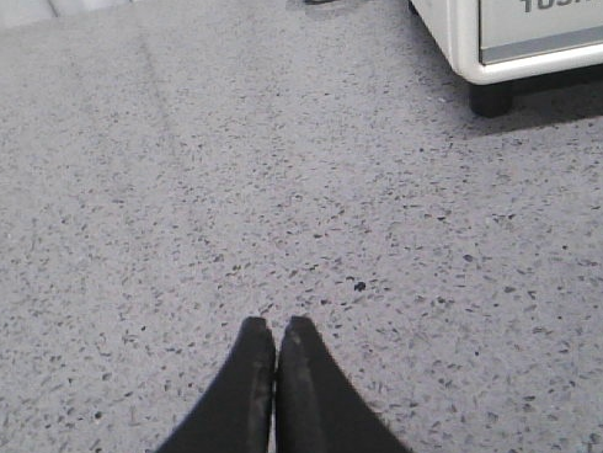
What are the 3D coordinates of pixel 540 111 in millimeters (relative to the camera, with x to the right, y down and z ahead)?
(103, -50, 264)

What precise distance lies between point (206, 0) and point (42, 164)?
0.253m

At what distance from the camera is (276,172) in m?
0.268

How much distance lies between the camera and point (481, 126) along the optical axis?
0.265m

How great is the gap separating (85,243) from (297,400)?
0.192 metres

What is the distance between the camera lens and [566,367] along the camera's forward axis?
0.539 ft

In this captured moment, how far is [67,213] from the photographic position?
275 millimetres

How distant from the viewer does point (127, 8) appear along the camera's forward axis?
1.759ft

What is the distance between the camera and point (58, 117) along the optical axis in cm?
36.8

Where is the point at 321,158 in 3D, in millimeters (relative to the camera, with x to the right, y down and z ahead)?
(9, -31, 270)

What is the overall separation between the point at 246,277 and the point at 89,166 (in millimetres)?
137

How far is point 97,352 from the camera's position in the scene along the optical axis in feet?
0.662

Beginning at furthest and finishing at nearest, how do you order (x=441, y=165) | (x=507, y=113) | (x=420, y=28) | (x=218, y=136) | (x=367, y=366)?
(x=420, y=28) > (x=218, y=136) > (x=507, y=113) > (x=441, y=165) > (x=367, y=366)

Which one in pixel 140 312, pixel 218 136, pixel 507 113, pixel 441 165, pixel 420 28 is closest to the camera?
pixel 140 312

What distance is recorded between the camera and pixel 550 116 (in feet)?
0.854

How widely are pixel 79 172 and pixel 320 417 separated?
0.257 metres

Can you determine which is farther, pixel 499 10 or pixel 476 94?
pixel 476 94

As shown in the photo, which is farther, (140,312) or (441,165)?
(441,165)

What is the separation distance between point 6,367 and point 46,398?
0.025 m

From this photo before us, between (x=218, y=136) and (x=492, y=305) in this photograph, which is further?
(x=218, y=136)

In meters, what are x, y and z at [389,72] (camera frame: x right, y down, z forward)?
(0.048, -0.084, 0.327)

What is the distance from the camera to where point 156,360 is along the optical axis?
194mm

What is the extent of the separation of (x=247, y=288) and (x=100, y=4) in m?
0.444
